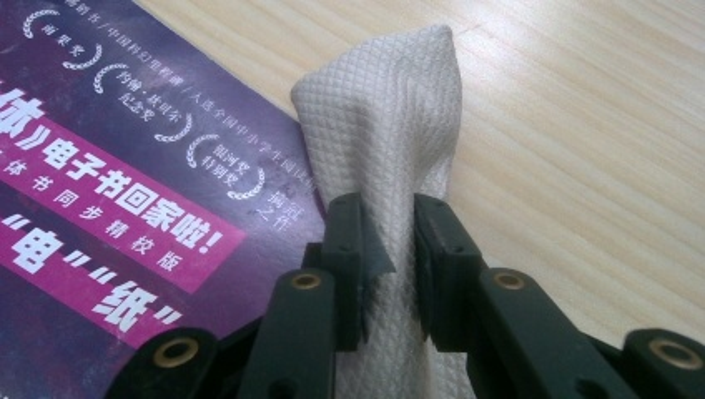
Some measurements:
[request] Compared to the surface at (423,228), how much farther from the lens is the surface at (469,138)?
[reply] It's 6.2 cm deeper.
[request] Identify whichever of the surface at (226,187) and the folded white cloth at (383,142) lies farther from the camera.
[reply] The surface at (226,187) lies farther out.
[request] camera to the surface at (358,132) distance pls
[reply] Approximately 9.7 cm.
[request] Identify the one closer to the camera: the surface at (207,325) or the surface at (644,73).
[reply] The surface at (207,325) is nearer.
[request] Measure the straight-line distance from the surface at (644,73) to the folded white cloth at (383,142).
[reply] About 15.9 cm apart.
